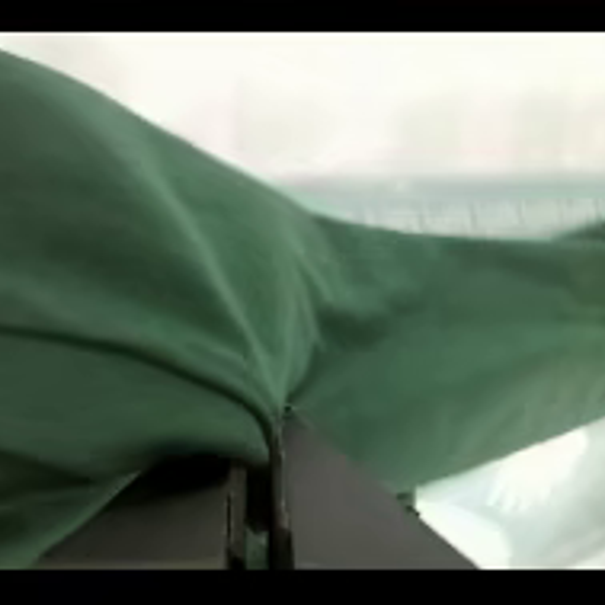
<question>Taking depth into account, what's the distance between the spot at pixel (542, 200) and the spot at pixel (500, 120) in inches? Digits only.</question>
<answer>2.2</answer>
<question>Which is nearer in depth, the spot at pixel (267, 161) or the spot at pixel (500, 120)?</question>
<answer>spot at pixel (267, 161)</answer>
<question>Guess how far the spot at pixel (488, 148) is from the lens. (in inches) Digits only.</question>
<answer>13.9</answer>
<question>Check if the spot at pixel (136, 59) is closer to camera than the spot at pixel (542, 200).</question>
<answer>Yes</answer>
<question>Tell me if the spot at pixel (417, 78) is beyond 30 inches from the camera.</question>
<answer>No</answer>
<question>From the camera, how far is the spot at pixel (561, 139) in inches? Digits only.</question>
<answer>15.3</answer>
